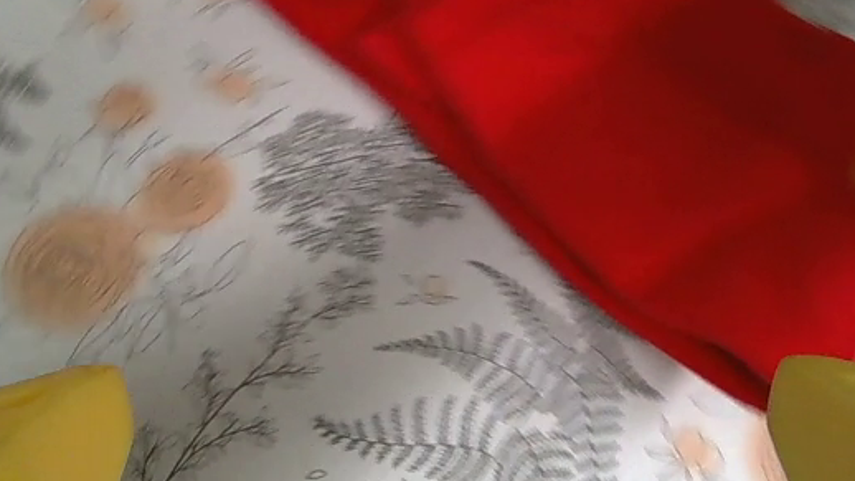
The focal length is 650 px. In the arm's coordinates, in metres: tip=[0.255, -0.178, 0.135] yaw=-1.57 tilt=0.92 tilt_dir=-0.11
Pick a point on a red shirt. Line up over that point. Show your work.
Red shirt: pixel (563, 71)
Where the gripper would land: (393, 435)
Error right in the picture ≈ 0.062 m
Error up in the picture ≈ 0.127 m
Picture right, in the arm's axes = (cos(yaw), sin(yaw)) = (cos(-1.57), sin(-1.57)) = (0.001, -1.000)
Picture up, in the arm's axes = (-sin(yaw), cos(yaw)) = (1.000, 0.001)
Move = error right × picture right + error up × picture up = 0.062 × (0.001, -1.000) + 0.127 × (1.000, 0.001) = (0.127, -0.062) m
New position = tip + move = (0.255, -0.178) + (0.127, -0.062) = (0.382, -0.240) m
Distance to move = √(0.127² + (-0.062)²) = 0.141 m
Lined up before moving (within 0.02 m)? 0.141 ≥ 0.02, so no
